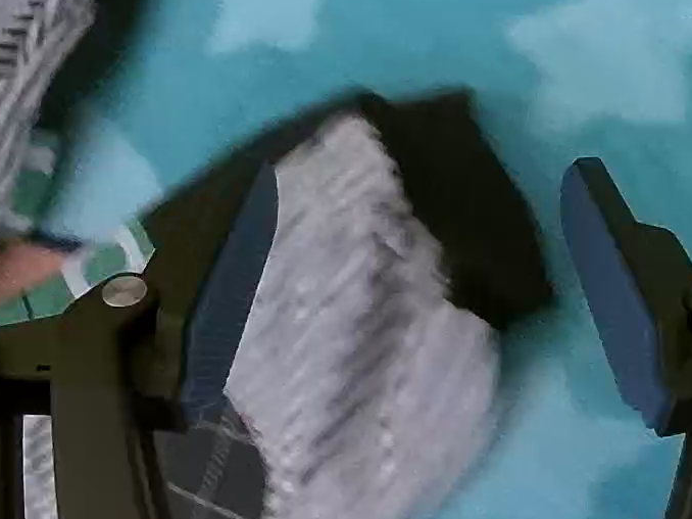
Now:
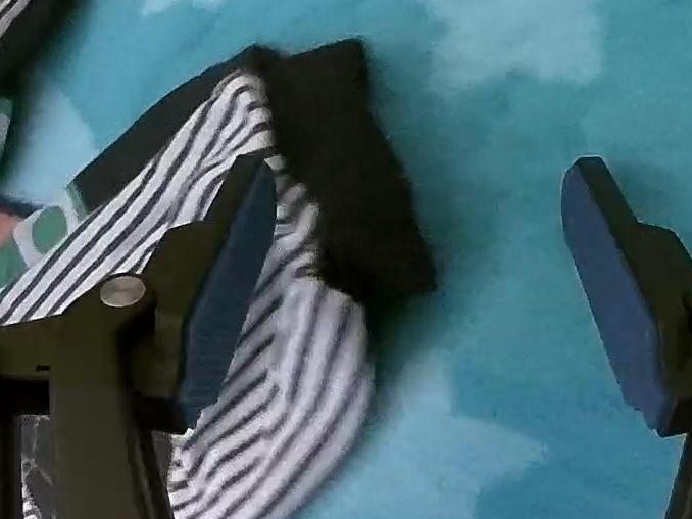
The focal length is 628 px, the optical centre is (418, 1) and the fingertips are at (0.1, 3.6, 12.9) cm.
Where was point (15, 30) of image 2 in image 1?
[68, 64]
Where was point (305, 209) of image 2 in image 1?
[424, 239]
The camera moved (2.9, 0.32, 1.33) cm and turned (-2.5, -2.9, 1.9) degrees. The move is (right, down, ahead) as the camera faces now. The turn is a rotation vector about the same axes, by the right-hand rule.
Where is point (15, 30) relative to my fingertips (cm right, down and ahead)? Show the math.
Match in image 1: (68, 64)
Lens distortion: too large to triangulate
Estimated depth ≈ 20.1 cm
Right of the camera ≈ -15.1 cm
Down from the camera ≈ 1.1 cm
From the fingertips = (right, down, depth) - fingertips = (-15.1, 1.1, 20.1) - (0.1, 3.6, 12.9) = (-15.2, -2.5, 7.2) cm
Would the fingertips close on that exact spot? no
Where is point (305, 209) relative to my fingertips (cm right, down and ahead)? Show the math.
Match in image 1: (424, 239)
Lens distortion: small
Corrected for the turn = (424, 239) rotated by (2.5, 2.9, -1.9) degrees = (463, 208)
Disparity in x = 463 - 305 = 158 px
Pixels from centre = 463 - 418 = 45 px
Depth = (focal length · move right - pixels from centre · move ahead) / disparity = (628 · 2.9 - 45 · 1.33) / 158 = (1821.2 - 59.85) / 158 = 1761.35 / 158 = 11.1 cm
Right of the camera ≈ -2.1 cm
Down from the camera ≈ 3.9 cm
From the fingertips = (right, down, depth) - fingertips = (-2.1, 3.9, 11.1) - (0.1, 3.6, 12.9) = (-2.2, 0.3, -1.8) cm
Would the fingertips close on that exact spot? maybe
